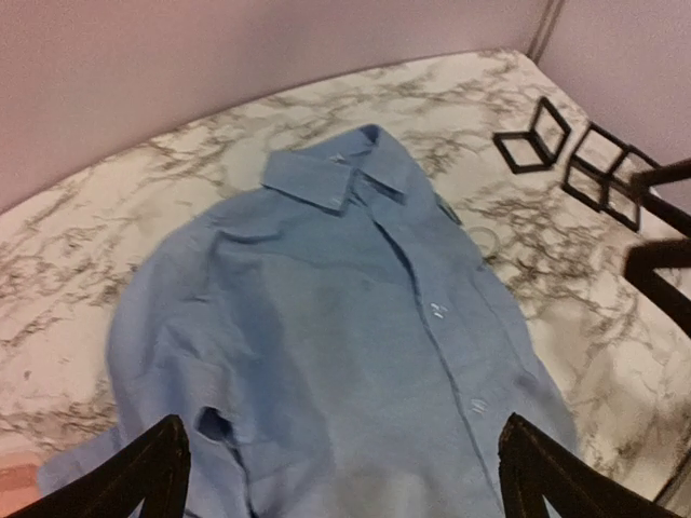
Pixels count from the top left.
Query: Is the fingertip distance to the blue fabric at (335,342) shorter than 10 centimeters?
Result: Nope
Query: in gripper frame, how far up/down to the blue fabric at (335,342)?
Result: Down by 9.4 centimeters
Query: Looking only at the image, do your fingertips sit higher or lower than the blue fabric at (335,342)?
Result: Lower
